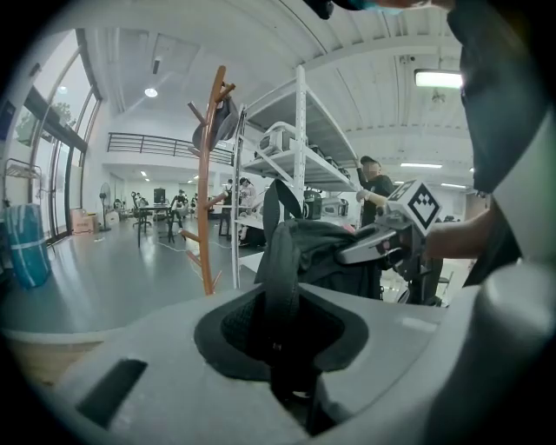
1. Between the spot at pixel (289, 138) and the spot at pixel (186, 275), what's closest to the camera? Format: JSON
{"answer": "spot at pixel (289, 138)"}
2. The spot at pixel (345, 141) nearer to the lens than the spot at pixel (370, 144)? Format: JSON
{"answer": true}
3. Distance of the spot at pixel (393, 198) from the lens, in feet? Format: JSON
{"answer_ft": 0.6}
4. which one is more distant the spot at pixel (251, 235) or the spot at pixel (169, 181)
Format: JSON
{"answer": "spot at pixel (169, 181)"}
5. What's the spatial distance between the spot at pixel (186, 275) and the spot at pixel (345, 141), in feet? Format: JSON
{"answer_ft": 7.6}
6. Tell me how far it is between the spot at pixel (251, 235) and the spot at pixel (169, 181). Report lengths in feet. Format: JSON
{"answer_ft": 15.4}
